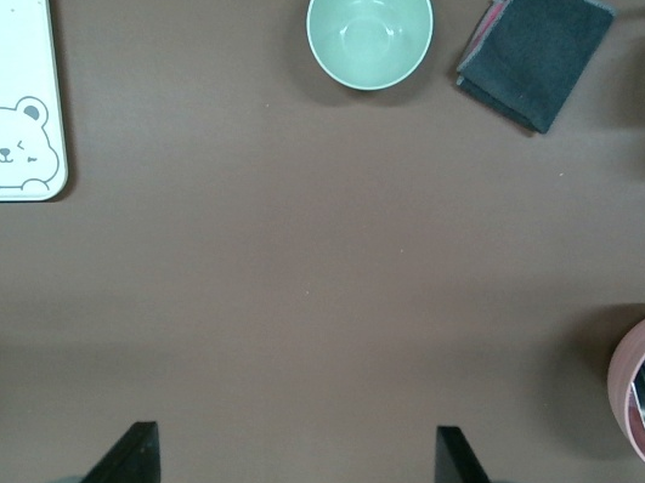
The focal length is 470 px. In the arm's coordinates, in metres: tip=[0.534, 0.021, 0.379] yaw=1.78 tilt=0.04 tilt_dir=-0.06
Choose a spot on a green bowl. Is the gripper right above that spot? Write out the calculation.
Green bowl: at (371, 21)
Spot straight below the gripper: (323, 266)
Gap right in the image ≈ 0.052 m
Gap up in the image ≈ 0.256 m
Image right, in the arm's axes = (cos(yaw), sin(yaw)) = (cos(1.78), sin(1.78)) = (-0.208, 0.978)
Image up, in the arm's axes = (-sin(yaw), cos(yaw)) = (-0.978, -0.208)
Move = gap right × image right + gap up × image up = 0.052 × (-0.208, 0.978) + 0.256 × (-0.978, -0.208) = (-0.261, -0.002) m
New position = tip + move = (0.534, 0.021) + (-0.261, -0.002) = (0.273, 0.019) m
Length of the move = √((-0.261)² + (-0.002)²) = 0.261 m
Lined up (within 0.02 m)? 0.261 ≥ 0.02, so no
